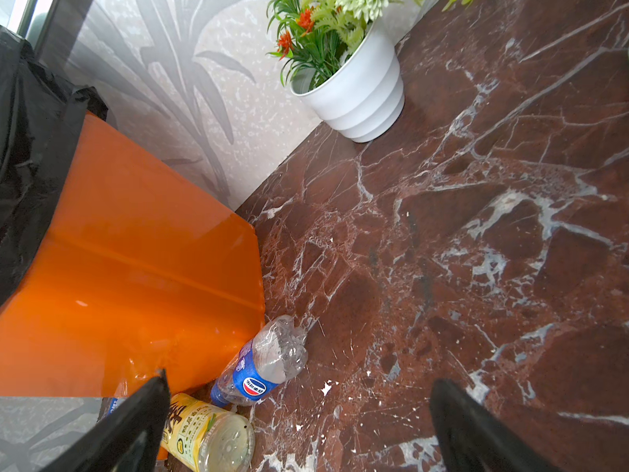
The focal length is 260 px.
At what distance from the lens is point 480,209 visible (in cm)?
25.6

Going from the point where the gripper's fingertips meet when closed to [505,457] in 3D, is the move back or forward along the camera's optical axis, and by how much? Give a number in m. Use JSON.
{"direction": "back", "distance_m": 0.031}

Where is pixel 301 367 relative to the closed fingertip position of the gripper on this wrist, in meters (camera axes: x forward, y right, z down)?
(0.205, -0.008, 0.088)

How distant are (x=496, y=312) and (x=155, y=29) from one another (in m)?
0.532

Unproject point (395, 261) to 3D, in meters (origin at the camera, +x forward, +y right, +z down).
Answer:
(0.288, 0.085, 0.026)

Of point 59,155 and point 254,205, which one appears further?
point 254,205

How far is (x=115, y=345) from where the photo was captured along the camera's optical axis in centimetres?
26.5

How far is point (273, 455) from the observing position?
28.5 centimetres

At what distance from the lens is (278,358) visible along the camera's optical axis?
10.94 inches

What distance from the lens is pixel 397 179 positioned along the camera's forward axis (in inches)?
13.02

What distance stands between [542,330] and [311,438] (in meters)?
0.219

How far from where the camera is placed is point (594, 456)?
161mm

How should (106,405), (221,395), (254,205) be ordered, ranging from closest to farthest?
1. (221,395)
2. (254,205)
3. (106,405)

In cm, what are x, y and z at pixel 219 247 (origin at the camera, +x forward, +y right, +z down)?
(37.7, -14.0, 1.7)

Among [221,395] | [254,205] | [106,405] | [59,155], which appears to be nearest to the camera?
[59,155]

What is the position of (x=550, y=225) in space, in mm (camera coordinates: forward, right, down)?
(219, 181, -7)

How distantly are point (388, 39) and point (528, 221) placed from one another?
0.232 meters

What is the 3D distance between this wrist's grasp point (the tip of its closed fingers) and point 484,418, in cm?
5.7

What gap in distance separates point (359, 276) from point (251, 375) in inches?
6.33

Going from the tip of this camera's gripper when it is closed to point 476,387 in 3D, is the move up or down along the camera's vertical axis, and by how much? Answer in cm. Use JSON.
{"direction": "down", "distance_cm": 5.4}

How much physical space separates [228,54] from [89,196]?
11.88 inches

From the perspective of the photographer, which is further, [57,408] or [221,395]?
[57,408]

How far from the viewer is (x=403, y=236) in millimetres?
295

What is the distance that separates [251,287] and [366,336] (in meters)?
0.187

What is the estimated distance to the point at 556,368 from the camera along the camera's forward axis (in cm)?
18.5

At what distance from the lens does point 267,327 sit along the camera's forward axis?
0.305 meters

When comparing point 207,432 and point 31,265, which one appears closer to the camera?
point 31,265
